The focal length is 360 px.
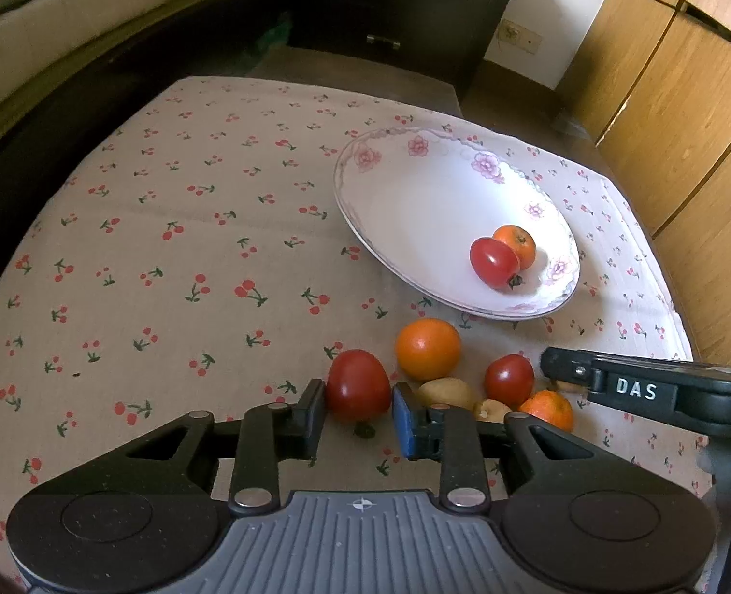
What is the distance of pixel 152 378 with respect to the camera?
0.503 ft

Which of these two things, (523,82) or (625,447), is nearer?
(625,447)

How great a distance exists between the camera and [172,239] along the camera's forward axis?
0.657ft

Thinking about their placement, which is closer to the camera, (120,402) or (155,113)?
(120,402)

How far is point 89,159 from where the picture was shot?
219mm

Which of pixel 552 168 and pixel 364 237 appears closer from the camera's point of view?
pixel 364 237

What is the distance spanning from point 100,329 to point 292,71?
390 mm

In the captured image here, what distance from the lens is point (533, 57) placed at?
3.567 feet

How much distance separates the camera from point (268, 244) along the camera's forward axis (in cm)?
21.6

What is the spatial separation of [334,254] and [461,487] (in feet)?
0.587

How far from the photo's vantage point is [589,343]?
23.9 cm

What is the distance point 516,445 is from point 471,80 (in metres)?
1.086

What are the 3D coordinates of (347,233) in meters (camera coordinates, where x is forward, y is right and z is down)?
(0.238, -0.012, -0.042)

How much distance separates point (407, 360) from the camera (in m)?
0.176

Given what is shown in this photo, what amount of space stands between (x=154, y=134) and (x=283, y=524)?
0.323 metres

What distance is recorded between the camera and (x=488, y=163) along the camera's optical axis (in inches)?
11.53

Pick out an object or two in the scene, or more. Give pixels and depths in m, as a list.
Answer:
- large red tomato (357,385): 0.145 m
- brown fruit (445,393): 0.166 m
- small orange (517,238): 0.234 m
- small tomato (509,380): 0.181 m
- white flowered bowl (411,207): 0.261 m
- dark drawer cabinet (402,24): 0.767 m

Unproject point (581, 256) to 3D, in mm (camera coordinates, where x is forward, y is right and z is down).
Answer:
(297, 205, -40)
